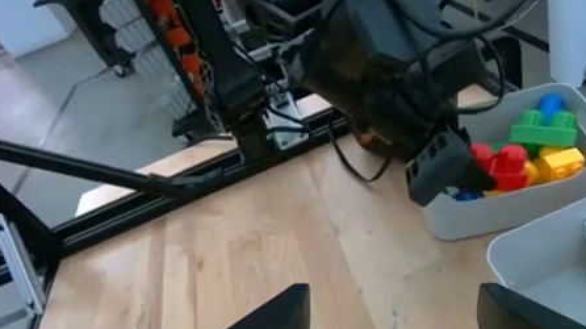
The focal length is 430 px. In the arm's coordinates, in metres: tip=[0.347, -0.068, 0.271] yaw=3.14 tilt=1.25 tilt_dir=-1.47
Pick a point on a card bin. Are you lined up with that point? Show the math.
Card bin: pixel (561, 270)
Spot straight below the gripper: below the image
Gap right in the image: about 0.118 m
Gap up in the image: about 0.205 m
Image right, in the arm's axes = (cos(yaw), sin(yaw)) = (cos(3.14), sin(3.14)) = (-1.000, 0.002)
Image up, in the arm's axes = (-sin(yaw), cos(yaw)) = (-0.002, -1.000)
Move = gap right * image right + gap up * image up = 0.118 * (-1.000, 0.002) + 0.205 * (-0.002, -1.000) = (-0.118, -0.205) m
New position = tip + move = (0.347, -0.068) + (-0.118, -0.205) = (0.229, -0.273) m
Length of the move = sqrt((-0.118)^2 + (-0.205)^2) = 0.237 m
Lined up (within 0.02 m)? 0.237 >= 0.02, so no
